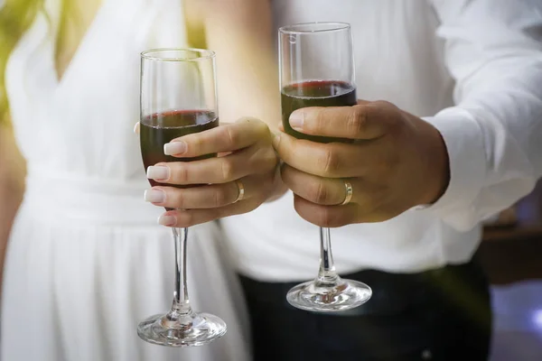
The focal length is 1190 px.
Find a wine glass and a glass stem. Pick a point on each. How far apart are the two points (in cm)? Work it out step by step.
Wine glass: at (162, 124), depth ≈ 84.5 cm
Glass stem: at (181, 287), depth ≈ 90.0 cm
Gap across the image ≈ 12.1 cm
Depth gap = 90.0 - 84.5 = 5.5 cm
Total distance = sqrt(gap across the image^2 + depth gap^2) = sqrt(12.1^2 + 5.5^2) = 13.3 cm
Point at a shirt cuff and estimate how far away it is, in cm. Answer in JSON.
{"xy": [460, 167], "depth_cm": 97.5}
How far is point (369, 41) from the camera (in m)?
1.087
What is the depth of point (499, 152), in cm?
100.4
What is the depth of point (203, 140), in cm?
84.0
